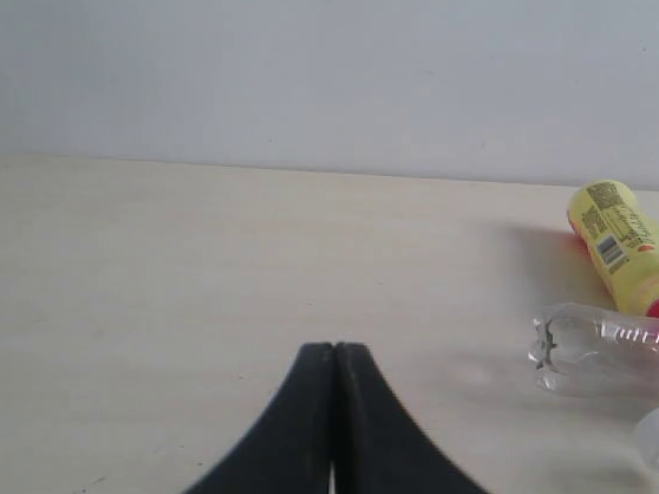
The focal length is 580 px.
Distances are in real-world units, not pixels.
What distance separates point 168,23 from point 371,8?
210 millimetres

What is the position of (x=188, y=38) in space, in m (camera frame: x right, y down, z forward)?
(-0.148, -0.219, 0.609)

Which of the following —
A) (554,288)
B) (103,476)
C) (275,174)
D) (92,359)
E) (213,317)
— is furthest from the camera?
(275,174)

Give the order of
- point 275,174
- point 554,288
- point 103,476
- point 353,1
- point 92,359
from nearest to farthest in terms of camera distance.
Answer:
1. point 103,476
2. point 92,359
3. point 554,288
4. point 353,1
5. point 275,174

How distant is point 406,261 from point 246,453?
0.464 meters

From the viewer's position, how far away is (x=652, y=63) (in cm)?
63.7

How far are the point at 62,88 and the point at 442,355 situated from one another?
1.635 ft

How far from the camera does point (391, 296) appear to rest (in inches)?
19.08

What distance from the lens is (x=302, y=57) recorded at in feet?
2.045

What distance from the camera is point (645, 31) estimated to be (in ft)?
2.027

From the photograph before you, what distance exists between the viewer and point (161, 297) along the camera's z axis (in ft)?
1.524

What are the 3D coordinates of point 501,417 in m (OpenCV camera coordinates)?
(0.111, 0.110, 0.379)

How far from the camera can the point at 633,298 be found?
18.04 inches

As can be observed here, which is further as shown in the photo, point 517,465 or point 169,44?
point 169,44

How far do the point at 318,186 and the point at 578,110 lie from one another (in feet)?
1.020

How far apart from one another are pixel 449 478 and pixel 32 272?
482 millimetres

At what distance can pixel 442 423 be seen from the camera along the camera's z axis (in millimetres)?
371

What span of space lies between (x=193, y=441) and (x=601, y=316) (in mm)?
273

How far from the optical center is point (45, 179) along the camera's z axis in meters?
0.627

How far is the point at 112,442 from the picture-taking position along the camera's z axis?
0.344 metres

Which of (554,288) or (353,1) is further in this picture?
(353,1)

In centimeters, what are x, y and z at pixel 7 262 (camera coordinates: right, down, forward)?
(-26.7, 1.3, 48.9)

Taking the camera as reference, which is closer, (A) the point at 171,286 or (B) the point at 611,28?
(A) the point at 171,286
